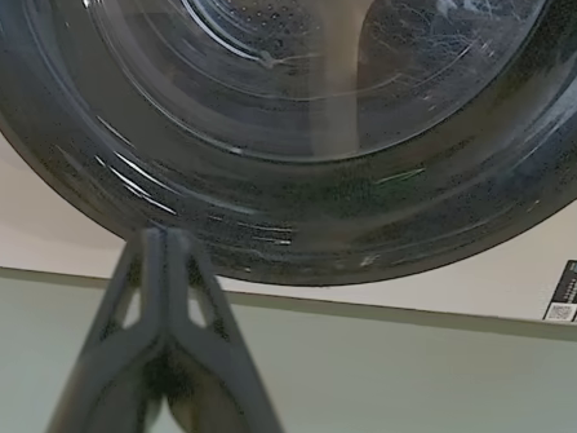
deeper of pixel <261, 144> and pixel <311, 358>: pixel <311, 358>
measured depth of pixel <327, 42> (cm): 45
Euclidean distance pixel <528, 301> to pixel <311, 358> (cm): 19
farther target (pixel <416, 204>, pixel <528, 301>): pixel <528, 301>
